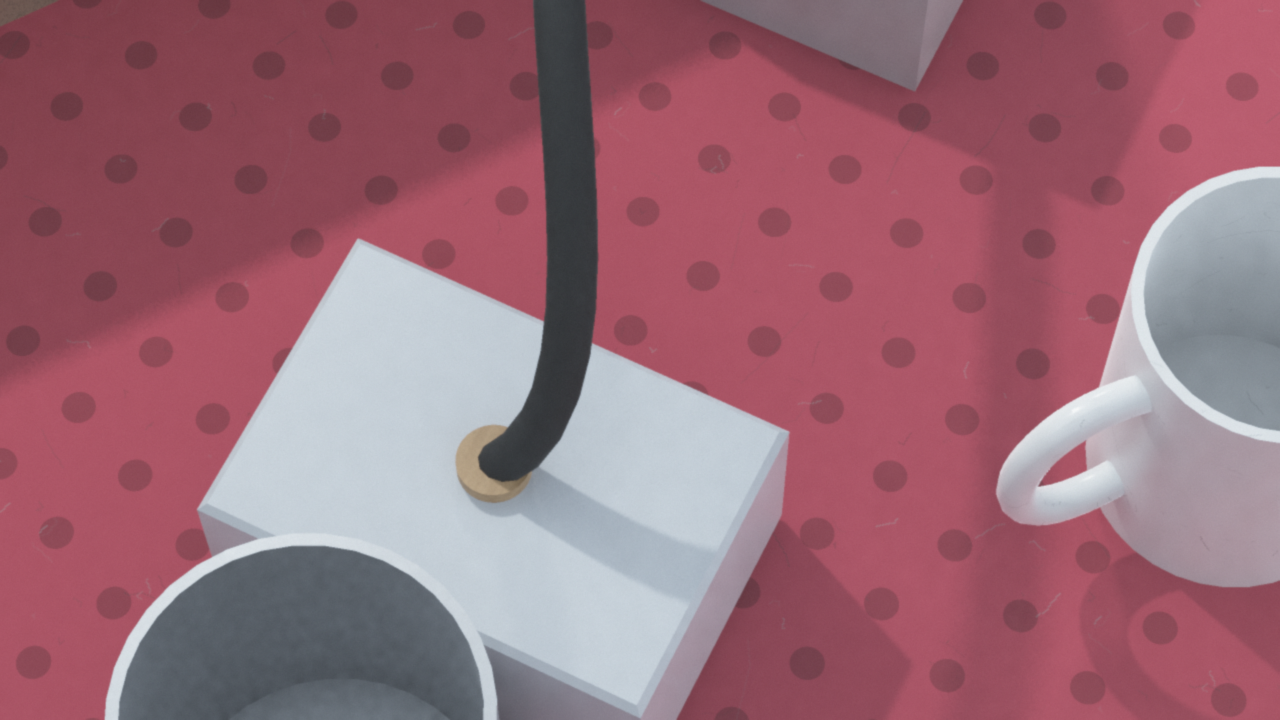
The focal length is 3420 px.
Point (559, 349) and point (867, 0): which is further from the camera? It would be point (867, 0).
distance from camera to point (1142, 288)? The camera is 32.9in from point (1142, 288).
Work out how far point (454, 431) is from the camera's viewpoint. Depth: 33.8in.
